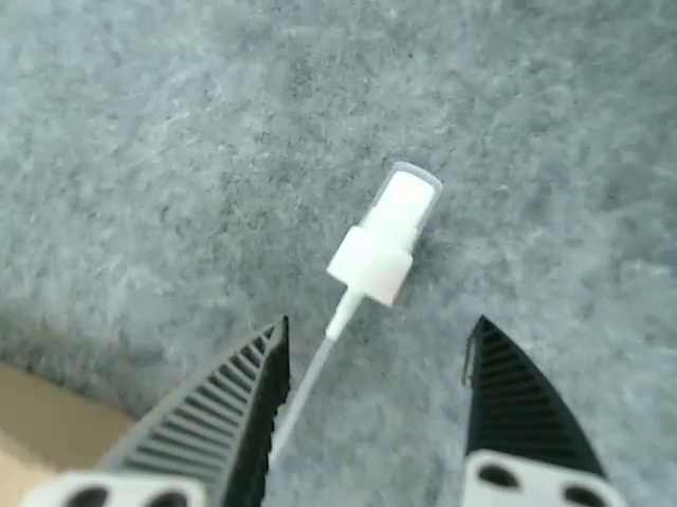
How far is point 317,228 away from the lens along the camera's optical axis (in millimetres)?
166

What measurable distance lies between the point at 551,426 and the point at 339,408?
9.2 centimetres

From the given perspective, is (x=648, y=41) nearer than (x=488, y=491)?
No

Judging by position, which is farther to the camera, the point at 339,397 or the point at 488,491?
the point at 339,397

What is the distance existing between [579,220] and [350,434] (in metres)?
0.102

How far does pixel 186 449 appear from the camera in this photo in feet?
0.273

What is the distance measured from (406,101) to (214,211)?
0.259ft

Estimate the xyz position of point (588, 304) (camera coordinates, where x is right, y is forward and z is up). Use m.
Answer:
(0.076, 0.145, -0.014)

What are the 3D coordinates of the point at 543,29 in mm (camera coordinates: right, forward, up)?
(64, 147, 71)

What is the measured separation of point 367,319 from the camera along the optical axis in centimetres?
16.3

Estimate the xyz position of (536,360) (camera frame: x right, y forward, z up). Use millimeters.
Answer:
(62, 149, -32)

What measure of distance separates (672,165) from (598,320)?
5.0cm

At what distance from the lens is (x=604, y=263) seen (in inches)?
5.65

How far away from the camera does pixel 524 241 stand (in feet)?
0.490

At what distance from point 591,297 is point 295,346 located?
97 mm

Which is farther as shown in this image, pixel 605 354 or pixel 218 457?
pixel 605 354

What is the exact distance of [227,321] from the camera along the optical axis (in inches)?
6.93

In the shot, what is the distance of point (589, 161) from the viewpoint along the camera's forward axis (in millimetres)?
145

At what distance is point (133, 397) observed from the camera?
0.187 meters

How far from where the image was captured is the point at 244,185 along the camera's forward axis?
0.173 meters

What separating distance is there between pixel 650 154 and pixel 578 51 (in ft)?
0.124
